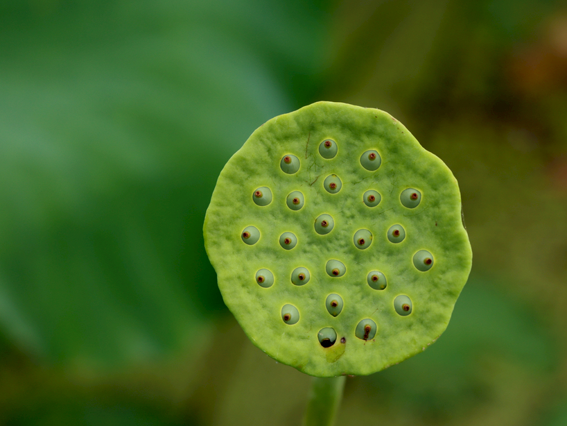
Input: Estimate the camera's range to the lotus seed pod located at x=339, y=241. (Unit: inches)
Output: 9.9 inches.
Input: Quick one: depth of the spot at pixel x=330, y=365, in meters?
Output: 0.236 meters.
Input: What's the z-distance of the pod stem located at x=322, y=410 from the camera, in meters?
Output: 0.268 meters.
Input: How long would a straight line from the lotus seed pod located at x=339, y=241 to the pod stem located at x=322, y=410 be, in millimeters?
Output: 68 millimeters.
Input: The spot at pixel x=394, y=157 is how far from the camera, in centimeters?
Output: 24.3 centimeters.
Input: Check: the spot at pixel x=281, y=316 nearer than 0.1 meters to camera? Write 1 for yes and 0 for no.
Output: 0
